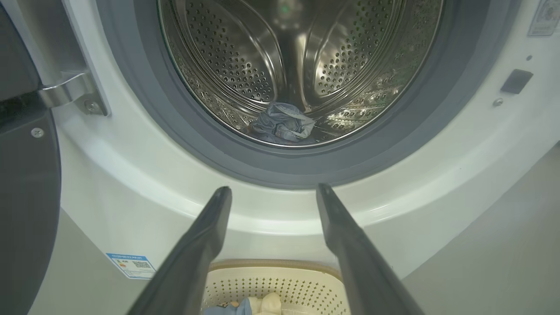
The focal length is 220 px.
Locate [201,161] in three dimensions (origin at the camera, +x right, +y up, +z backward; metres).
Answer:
(-0.085, -0.010, -0.232)

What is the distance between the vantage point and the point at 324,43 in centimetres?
47.0

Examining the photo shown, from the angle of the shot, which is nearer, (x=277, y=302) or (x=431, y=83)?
(x=431, y=83)

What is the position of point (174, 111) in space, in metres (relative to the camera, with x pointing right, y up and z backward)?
(-0.094, 0.037, -0.191)

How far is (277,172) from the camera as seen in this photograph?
0.846 ft

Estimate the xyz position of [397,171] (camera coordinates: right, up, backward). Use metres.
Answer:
(0.143, -0.023, -0.259)

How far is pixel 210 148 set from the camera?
0.22 m

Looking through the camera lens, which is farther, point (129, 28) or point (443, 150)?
point (443, 150)

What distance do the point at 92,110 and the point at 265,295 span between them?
40.9cm

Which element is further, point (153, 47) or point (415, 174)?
point (415, 174)

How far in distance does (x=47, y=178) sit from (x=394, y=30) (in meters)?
0.57

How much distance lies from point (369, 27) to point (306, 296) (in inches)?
22.15

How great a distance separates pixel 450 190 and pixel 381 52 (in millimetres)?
341

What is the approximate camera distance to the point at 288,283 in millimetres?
385

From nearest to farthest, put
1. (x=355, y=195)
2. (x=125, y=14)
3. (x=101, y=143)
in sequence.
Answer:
(x=125, y=14) → (x=101, y=143) → (x=355, y=195)

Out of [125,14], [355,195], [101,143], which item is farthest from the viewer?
[355,195]

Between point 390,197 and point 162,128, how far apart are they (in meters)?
0.28

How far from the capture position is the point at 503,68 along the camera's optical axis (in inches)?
6.99

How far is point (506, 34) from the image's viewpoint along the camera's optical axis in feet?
0.52

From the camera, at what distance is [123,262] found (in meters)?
0.35

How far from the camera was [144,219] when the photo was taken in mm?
267

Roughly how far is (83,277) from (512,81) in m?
0.72

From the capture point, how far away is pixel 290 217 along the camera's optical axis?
0.30 metres
